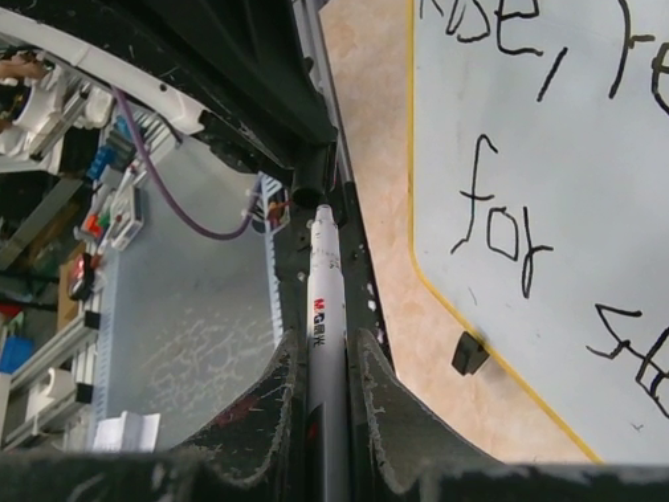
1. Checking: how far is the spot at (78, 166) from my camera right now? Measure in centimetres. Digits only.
156.3
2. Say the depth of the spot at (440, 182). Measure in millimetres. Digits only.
367
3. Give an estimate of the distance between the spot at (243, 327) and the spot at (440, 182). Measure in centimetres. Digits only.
33.3
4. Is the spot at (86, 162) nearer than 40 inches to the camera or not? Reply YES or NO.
NO
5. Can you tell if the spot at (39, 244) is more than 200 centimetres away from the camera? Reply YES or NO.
YES
